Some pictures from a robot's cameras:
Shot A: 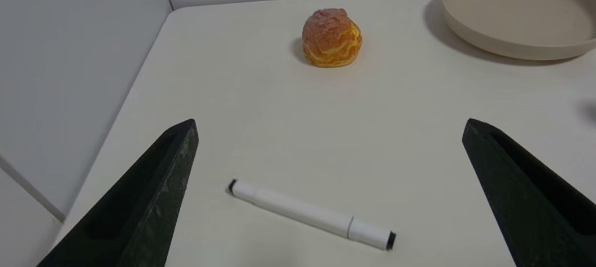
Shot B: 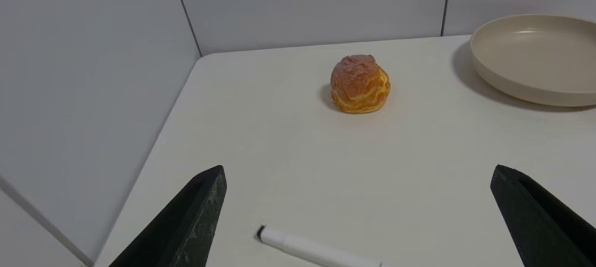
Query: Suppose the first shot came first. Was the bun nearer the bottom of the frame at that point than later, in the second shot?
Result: No.
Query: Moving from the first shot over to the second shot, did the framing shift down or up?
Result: Up.
